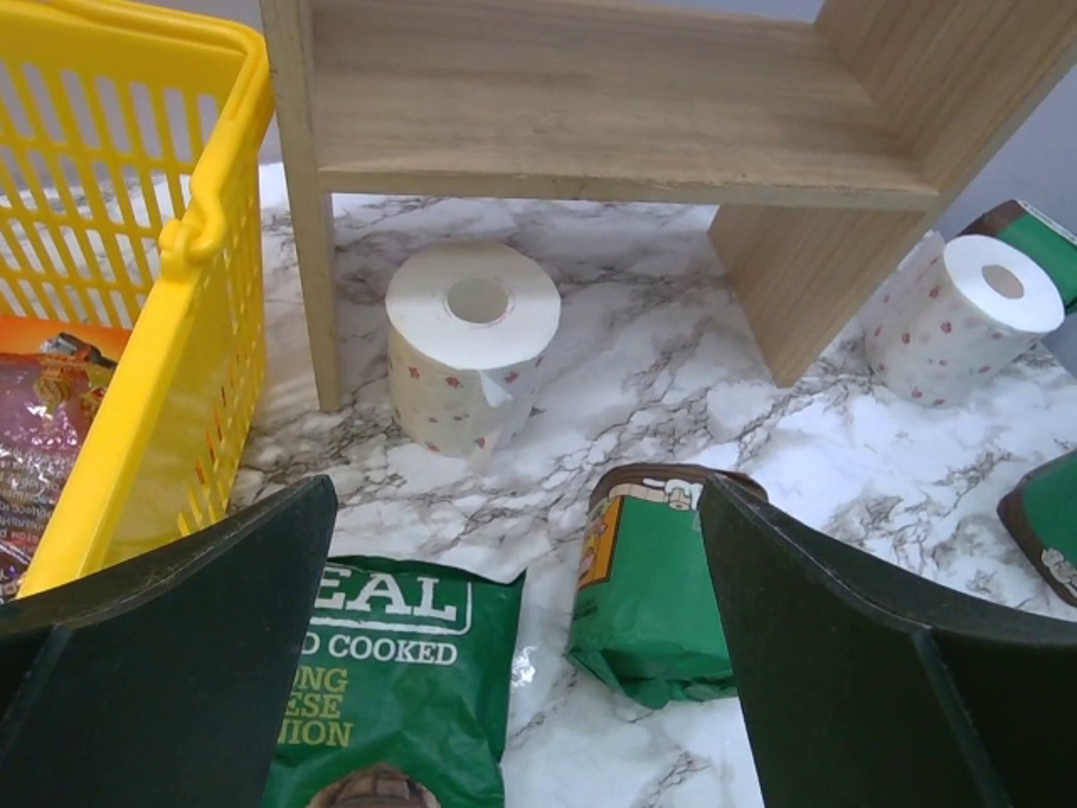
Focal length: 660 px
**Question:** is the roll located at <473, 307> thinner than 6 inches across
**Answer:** Yes

